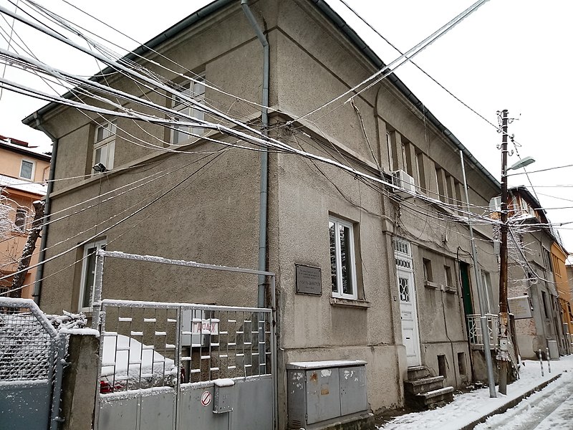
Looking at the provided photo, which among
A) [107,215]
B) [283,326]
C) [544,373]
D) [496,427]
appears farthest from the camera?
[544,373]

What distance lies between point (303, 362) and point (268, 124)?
3927 millimetres

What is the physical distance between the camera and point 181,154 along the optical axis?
9.02 meters

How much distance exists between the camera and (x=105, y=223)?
10039 millimetres

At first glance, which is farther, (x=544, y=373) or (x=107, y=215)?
(x=544, y=373)

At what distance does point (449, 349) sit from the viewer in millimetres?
12570

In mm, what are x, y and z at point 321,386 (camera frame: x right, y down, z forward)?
(501, 2472, 6539)

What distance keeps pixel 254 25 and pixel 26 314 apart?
5.94m

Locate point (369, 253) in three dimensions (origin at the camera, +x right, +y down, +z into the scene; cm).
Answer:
(174, 80, 946)

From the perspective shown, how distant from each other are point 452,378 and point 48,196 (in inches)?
467

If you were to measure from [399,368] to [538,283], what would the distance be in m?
23.7

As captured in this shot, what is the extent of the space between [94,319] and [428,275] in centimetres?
1000

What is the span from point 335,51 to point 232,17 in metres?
2.24

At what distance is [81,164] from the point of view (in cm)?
1146

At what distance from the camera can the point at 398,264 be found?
10.7 meters

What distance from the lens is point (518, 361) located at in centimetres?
1652

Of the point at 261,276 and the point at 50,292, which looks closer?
the point at 261,276

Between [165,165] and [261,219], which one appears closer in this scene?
[261,219]

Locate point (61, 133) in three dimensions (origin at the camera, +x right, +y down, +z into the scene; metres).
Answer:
(-6.16, -2.23, 12.44)

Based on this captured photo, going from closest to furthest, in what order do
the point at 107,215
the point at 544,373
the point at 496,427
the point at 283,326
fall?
the point at 283,326, the point at 496,427, the point at 107,215, the point at 544,373

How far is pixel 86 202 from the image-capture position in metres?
10.7

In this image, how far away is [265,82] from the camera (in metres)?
7.88

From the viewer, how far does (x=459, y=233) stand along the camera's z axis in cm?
1532
